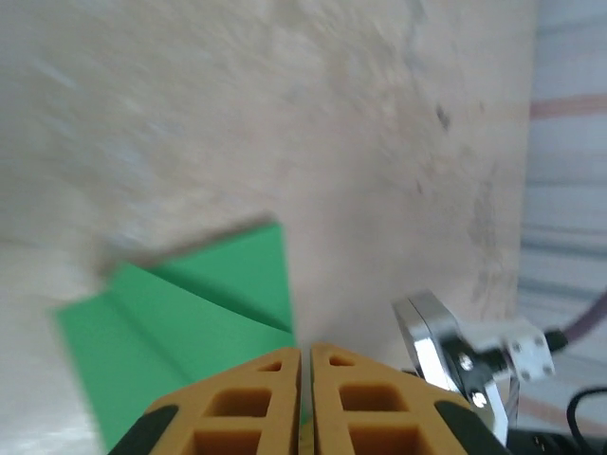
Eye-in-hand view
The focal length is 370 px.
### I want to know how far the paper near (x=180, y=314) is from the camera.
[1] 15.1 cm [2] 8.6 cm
[1]

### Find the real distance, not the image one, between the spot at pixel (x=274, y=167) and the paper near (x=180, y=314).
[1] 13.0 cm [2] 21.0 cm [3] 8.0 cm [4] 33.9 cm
[3]

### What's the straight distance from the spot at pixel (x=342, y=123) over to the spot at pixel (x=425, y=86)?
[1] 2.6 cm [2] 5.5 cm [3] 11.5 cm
[3]

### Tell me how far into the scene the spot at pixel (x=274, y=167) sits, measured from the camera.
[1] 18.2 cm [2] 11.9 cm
[1]

